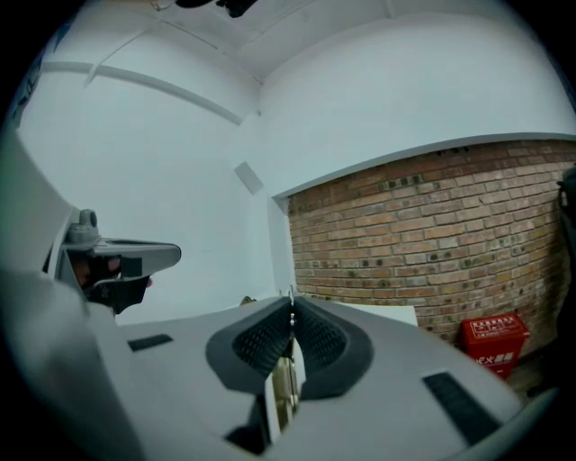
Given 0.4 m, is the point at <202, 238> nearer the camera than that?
No
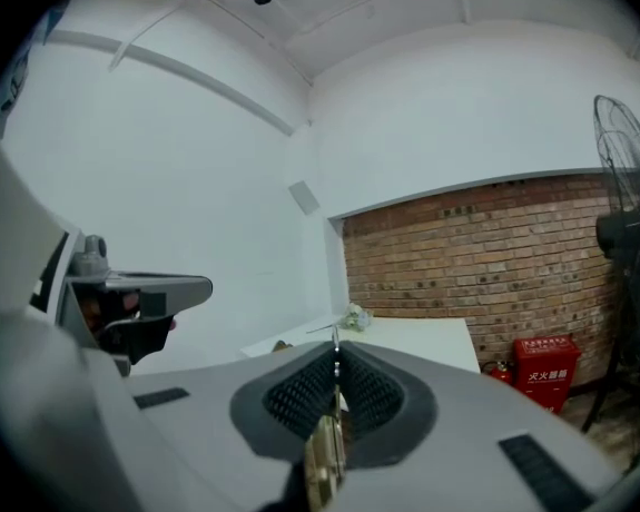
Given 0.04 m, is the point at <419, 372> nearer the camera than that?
No
